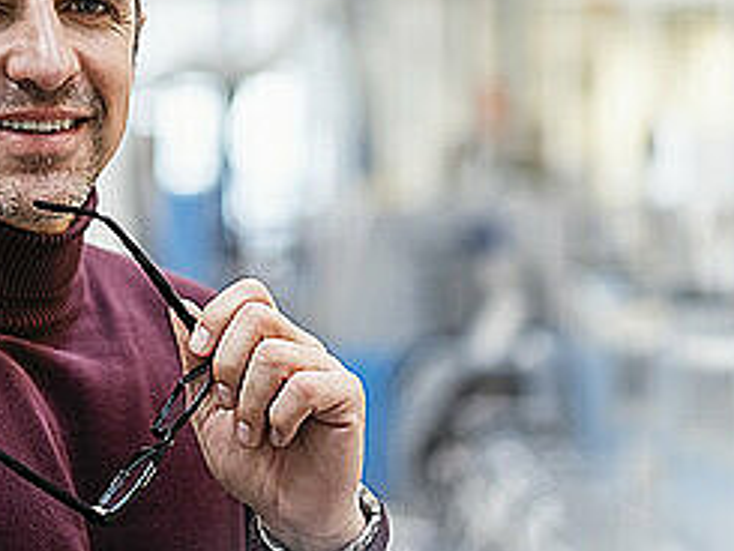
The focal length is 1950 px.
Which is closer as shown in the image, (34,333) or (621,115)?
(34,333)

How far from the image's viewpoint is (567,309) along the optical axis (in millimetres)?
3711

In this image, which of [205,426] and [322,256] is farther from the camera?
[322,256]

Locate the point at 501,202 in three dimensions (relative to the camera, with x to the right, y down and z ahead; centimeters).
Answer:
(24, -13, 348)

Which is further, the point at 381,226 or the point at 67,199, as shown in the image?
the point at 381,226

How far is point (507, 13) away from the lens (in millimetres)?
3452

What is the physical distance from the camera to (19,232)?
84 cm

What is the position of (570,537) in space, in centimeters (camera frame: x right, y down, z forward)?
(38, 49, 374)

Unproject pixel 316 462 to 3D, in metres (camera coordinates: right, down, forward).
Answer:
(-0.02, 0.08, 0.81)

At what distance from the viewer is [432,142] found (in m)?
3.53

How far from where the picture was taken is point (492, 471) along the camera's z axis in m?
3.79

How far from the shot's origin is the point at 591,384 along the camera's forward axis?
12.2 ft

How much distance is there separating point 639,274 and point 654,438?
0.36m

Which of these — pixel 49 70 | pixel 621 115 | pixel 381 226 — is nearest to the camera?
pixel 49 70

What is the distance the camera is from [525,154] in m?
3.28

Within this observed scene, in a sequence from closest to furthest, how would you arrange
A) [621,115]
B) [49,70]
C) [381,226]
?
[49,70]
[621,115]
[381,226]

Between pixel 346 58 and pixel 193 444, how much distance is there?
8.33ft

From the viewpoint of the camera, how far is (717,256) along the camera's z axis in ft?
9.57

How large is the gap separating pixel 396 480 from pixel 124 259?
111 inches

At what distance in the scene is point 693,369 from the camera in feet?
10.5

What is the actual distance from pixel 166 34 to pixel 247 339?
1.61 metres

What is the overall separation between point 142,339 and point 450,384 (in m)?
2.87

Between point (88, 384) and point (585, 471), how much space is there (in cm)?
293
